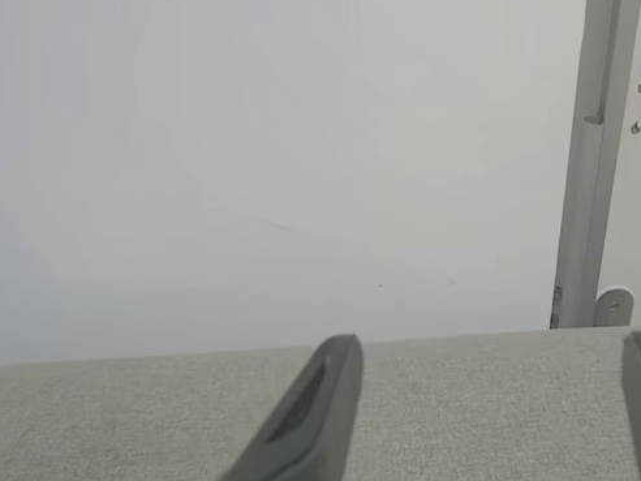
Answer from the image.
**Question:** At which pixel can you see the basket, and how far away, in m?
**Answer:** I can't spot any basket.

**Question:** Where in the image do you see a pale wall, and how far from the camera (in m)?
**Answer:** <166, 35>, 0.486 metres

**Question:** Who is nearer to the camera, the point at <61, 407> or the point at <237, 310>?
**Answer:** Pretty sure it's the point at <61, 407>.

